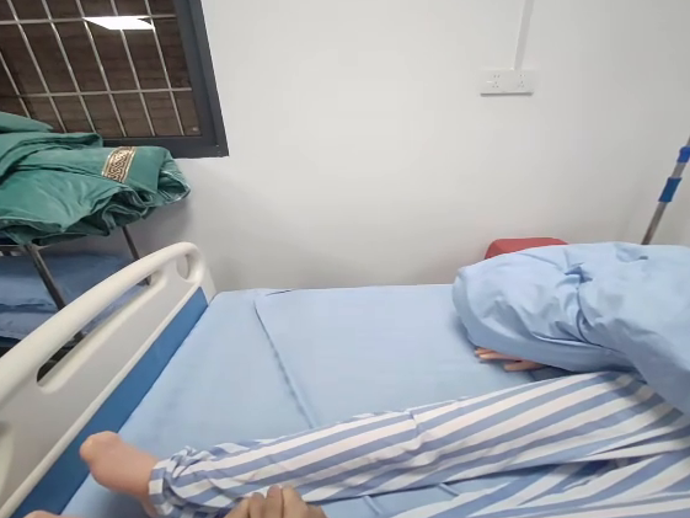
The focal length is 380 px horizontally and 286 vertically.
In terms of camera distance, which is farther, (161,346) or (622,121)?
(622,121)

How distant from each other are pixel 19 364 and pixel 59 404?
0.109 m

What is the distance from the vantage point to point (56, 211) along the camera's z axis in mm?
897

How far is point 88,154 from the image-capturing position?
3.520 ft

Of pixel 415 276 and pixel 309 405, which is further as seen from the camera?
pixel 415 276

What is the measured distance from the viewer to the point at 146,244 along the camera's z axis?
4.873ft

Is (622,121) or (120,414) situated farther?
(622,121)

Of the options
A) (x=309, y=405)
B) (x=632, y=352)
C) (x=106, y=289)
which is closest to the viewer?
(x=632, y=352)

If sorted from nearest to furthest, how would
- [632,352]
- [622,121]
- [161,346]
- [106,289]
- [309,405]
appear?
[632,352] → [106,289] → [309,405] → [161,346] → [622,121]

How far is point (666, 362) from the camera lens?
0.474 m

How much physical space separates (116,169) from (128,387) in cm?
80.9

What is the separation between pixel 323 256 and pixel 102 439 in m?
1.152

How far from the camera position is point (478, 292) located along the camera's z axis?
2.530ft

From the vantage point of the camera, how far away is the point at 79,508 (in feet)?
1.707

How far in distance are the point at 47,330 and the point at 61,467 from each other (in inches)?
9.69

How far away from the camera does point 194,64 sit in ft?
3.954

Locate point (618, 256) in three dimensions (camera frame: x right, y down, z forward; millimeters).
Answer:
(477, -6, 673)

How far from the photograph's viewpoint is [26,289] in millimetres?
1294

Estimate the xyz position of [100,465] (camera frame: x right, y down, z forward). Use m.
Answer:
(-0.281, 0.314, 0.435)

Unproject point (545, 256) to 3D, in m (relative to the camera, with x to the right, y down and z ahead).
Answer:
(0.399, -0.007, 0.768)

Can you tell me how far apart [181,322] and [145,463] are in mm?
455

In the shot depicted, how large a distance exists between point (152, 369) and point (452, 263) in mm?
1209

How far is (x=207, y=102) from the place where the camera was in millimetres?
1253
